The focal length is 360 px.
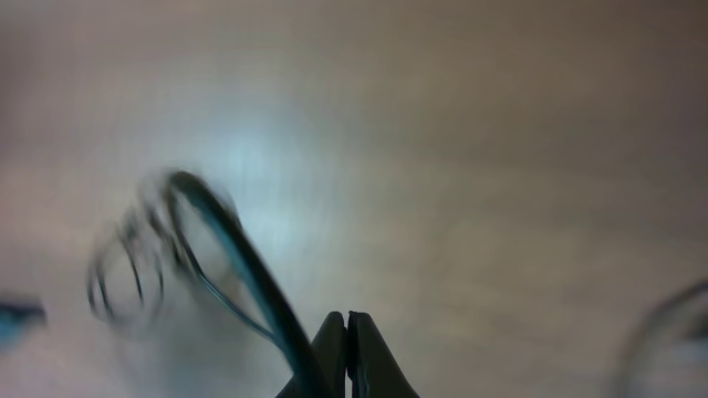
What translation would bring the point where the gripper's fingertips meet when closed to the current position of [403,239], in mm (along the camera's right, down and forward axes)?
(46, 1, 220)

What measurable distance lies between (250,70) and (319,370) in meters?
0.40

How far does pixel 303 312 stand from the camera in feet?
1.10

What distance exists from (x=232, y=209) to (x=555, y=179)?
0.31 meters

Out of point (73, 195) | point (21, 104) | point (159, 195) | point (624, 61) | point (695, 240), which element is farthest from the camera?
point (21, 104)

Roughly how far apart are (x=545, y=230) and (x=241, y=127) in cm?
31.6

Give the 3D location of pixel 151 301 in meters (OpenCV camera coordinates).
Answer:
(-0.224, 0.116, 0.401)

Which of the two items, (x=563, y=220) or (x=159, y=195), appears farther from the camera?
(x=159, y=195)

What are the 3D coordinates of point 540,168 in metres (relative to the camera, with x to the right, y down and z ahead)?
(0.152, -0.024, 0.286)

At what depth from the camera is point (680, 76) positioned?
26.3 centimetres

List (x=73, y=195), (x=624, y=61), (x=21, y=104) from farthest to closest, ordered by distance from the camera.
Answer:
(x=21, y=104) > (x=73, y=195) > (x=624, y=61)

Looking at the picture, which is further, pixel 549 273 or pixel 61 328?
pixel 61 328

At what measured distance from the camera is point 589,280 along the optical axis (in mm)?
262

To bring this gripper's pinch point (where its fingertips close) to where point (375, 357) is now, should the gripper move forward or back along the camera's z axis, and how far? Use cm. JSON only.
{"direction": "back", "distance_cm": 2.7}

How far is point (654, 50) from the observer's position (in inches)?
10.71

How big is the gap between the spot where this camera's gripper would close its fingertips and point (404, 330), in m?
0.23

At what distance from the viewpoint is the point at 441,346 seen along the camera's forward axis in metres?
0.29

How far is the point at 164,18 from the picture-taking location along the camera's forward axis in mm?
477

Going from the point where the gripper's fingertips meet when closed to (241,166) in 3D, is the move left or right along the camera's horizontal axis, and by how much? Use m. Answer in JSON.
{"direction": "left", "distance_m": 0.118}

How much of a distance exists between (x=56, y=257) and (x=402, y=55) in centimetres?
50.3

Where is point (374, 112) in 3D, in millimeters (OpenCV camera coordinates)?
(23, -83, 345)

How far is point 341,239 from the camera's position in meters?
0.34

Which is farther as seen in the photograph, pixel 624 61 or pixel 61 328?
pixel 61 328

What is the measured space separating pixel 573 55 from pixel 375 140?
0.18 meters

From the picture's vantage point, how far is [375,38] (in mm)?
359

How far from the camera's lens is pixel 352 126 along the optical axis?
13.81 inches

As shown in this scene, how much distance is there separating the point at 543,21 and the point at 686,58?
0.10m
